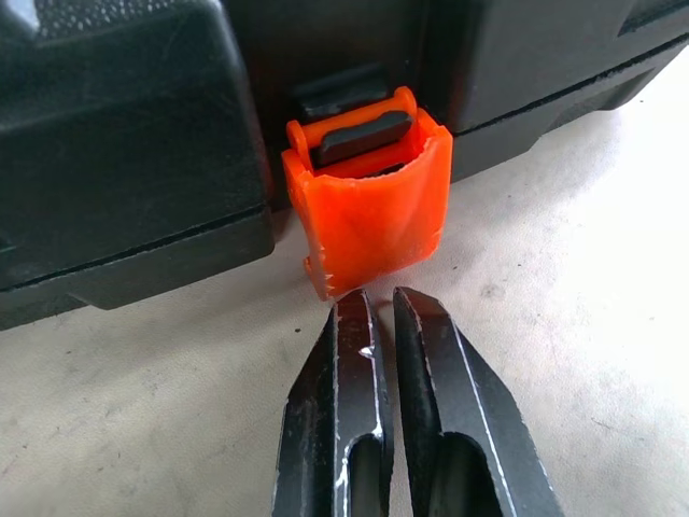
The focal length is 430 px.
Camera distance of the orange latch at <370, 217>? 80 millimetres
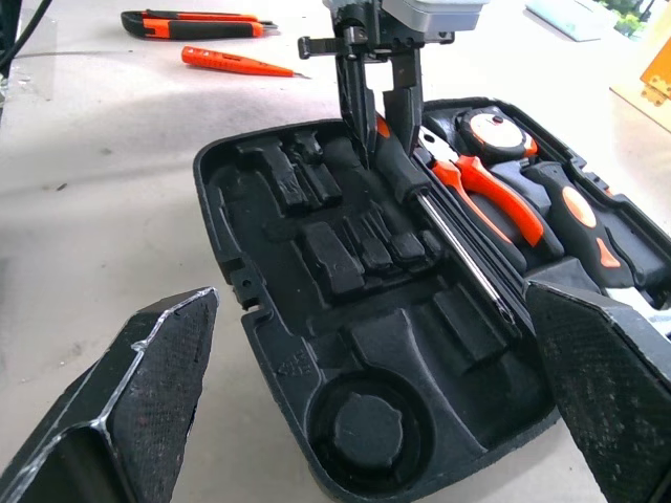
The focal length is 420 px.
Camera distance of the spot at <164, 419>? 70 millimetres
